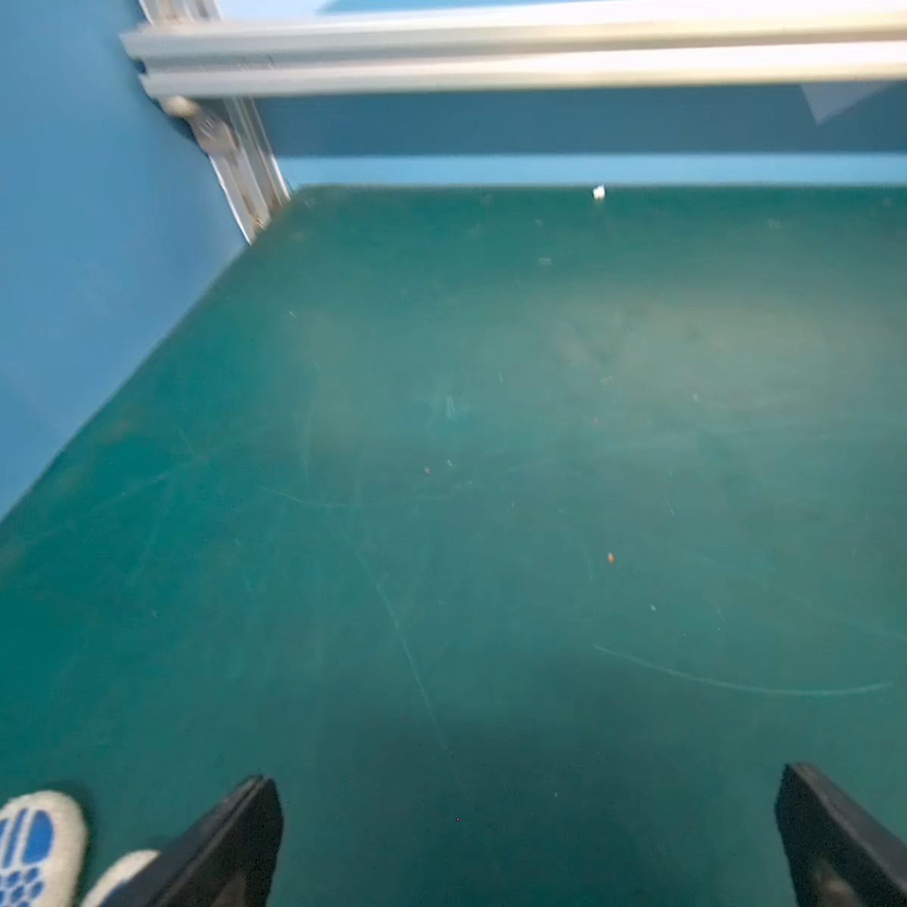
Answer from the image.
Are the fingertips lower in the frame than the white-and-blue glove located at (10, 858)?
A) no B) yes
A
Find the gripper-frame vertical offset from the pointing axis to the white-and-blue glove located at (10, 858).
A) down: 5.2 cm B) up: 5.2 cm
A
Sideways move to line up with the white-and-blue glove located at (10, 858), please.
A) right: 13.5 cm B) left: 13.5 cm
B
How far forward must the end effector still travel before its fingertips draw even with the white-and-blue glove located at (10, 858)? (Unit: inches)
0.6 in
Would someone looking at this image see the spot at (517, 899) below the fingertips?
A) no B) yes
B
